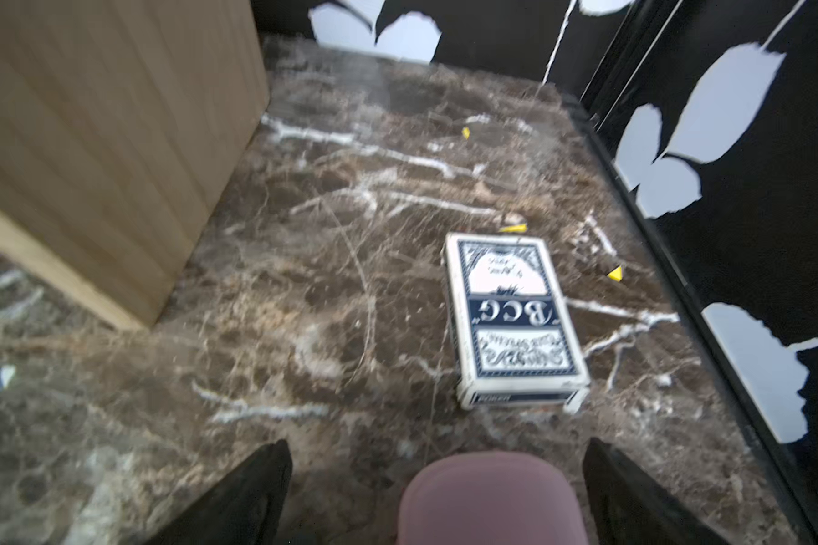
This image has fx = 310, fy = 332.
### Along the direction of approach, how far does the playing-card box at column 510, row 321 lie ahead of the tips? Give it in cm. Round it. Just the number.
8

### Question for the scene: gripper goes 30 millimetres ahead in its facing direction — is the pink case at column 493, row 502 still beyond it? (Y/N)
N.

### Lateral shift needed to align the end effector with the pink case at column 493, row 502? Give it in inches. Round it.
right: 1

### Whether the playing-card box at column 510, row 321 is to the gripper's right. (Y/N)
Y.

